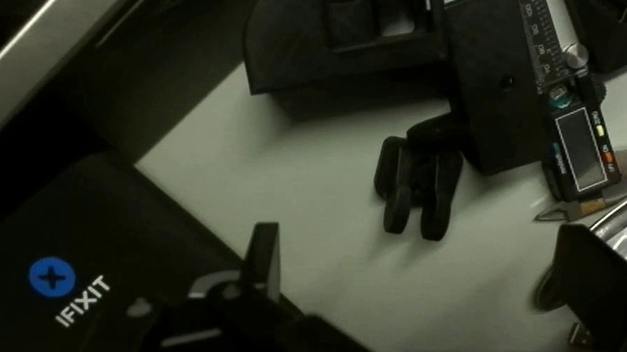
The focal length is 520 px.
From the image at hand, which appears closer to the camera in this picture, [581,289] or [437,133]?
[581,289]

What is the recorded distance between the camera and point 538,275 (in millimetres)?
284

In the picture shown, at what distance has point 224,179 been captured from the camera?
26.5cm

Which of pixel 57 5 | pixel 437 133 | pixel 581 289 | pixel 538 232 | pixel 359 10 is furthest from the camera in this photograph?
pixel 538 232

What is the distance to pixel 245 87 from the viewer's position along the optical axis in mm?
250

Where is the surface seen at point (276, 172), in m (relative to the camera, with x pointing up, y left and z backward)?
(0.002, 0.019, -0.264)

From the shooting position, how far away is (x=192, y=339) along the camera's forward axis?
11.0cm

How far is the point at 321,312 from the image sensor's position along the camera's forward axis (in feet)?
0.952

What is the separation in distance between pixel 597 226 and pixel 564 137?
0.202 ft

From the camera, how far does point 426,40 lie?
0.200 meters

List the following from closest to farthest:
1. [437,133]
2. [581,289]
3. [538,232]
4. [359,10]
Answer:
[581,289] → [359,10] → [437,133] → [538,232]

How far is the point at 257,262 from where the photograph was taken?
0.130 meters

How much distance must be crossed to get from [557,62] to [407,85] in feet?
0.229

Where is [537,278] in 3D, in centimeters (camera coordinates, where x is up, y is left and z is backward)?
(-5.7, -12.4, -28.5)

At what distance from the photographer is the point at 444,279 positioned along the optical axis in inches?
11.19

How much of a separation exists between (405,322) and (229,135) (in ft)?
0.474

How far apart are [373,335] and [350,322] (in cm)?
1.6

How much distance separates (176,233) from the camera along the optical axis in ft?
0.822

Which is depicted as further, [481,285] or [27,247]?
[481,285]

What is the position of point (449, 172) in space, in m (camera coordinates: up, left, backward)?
(0.002, -0.066, -0.249)

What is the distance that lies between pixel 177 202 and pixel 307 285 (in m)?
0.083

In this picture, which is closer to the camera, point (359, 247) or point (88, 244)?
point (88, 244)

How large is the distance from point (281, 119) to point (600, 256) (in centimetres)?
15.9
